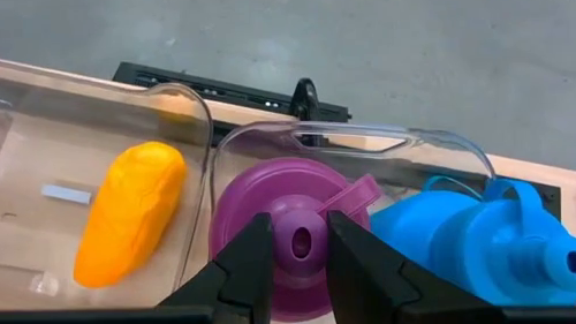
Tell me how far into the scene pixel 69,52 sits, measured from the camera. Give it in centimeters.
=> About 123.3 centimeters
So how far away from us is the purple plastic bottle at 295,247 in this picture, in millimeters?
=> About 104 millimeters
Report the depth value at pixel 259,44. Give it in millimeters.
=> About 1312 millimeters
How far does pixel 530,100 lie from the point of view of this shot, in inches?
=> About 54.0 inches
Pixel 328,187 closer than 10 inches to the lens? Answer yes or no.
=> Yes
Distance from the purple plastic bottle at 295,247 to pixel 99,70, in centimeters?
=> About 132.4 centimeters
